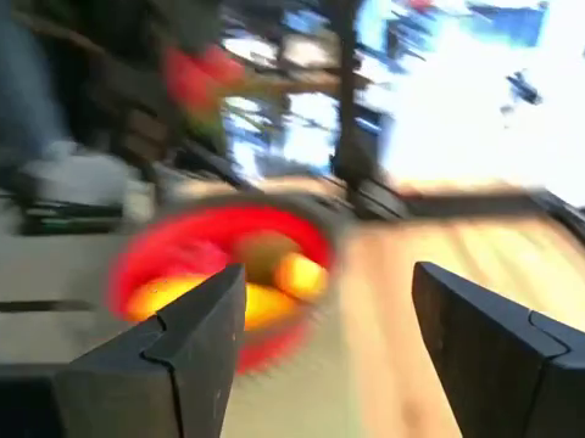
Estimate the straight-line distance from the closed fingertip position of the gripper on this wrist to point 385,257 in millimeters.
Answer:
557

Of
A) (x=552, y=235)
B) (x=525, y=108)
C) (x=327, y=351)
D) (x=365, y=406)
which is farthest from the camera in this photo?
(x=525, y=108)

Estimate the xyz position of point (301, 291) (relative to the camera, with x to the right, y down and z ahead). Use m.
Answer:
(0.007, 0.051, 0.280)

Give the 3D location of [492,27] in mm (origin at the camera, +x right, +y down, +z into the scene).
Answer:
(1961, -1877, 3791)

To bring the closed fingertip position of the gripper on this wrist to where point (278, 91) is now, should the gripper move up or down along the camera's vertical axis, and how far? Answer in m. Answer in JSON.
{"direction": "up", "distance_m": 0.546}

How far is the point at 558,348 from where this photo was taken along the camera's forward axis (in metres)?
0.06

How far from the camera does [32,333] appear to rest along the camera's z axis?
0.65 m

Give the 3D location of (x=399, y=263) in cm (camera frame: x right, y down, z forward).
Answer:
(17.1, 7.1, 63.3)

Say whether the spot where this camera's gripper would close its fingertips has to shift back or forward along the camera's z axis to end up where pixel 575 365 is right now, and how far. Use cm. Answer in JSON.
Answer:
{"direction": "back", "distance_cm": 5.2}

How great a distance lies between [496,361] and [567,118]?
4.04 metres

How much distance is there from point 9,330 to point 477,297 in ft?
2.57

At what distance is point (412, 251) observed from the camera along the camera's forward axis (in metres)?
0.65

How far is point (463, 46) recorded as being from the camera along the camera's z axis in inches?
154.18

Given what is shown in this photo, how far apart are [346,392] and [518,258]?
1.213 ft

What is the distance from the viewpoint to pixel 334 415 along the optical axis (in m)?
0.43

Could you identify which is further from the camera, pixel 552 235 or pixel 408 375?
pixel 552 235

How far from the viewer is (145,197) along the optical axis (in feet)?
2.24

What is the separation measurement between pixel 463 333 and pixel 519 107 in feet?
11.38

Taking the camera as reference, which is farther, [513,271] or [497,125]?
[497,125]

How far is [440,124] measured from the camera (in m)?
3.37

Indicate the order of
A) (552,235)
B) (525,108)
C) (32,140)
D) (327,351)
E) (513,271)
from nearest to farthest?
(327,351)
(513,271)
(552,235)
(32,140)
(525,108)

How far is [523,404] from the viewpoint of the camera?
64mm

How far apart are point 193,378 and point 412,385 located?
17.61 inches

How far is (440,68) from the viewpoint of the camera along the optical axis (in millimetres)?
3741

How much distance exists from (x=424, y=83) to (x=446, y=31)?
694 mm

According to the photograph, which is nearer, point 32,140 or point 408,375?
point 408,375

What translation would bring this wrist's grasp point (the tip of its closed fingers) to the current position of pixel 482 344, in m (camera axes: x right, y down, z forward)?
(0.024, 0.006, -0.034)
